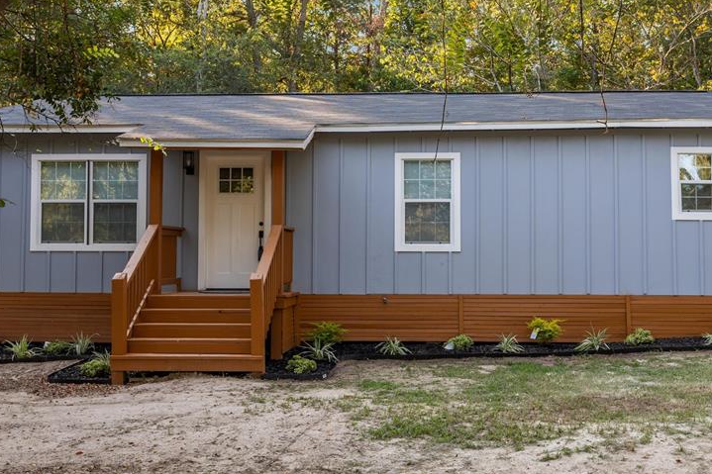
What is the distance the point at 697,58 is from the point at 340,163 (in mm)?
17702

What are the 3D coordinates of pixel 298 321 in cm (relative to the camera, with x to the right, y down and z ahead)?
(-76, 112, 888)

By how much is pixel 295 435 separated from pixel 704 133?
6.96 m

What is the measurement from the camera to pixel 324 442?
4555 mm

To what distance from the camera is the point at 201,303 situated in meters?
7.64

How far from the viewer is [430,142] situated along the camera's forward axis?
8.92 m

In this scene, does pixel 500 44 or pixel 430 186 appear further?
pixel 500 44

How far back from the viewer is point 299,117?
936cm

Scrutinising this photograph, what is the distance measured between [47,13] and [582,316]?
7.01 metres

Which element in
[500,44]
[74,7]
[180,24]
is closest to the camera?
[74,7]

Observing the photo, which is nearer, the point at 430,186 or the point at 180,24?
the point at 430,186

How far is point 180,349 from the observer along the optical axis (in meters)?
7.10

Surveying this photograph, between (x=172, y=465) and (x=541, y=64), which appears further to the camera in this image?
(x=541, y=64)

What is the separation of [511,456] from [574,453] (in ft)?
1.33

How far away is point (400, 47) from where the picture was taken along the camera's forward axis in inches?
775

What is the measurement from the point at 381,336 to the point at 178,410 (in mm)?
3756

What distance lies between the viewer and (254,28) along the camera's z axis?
21.8 m

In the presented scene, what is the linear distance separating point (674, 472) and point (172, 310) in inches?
213

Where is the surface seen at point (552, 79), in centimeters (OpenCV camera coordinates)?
(573, -460, 1959)

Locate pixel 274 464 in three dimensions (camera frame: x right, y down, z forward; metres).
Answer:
(-0.50, 1.41, 4.12)

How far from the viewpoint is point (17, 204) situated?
9099 millimetres

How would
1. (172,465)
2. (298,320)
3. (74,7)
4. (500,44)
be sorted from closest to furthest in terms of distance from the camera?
(172,465) < (74,7) < (298,320) < (500,44)

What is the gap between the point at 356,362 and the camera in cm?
796
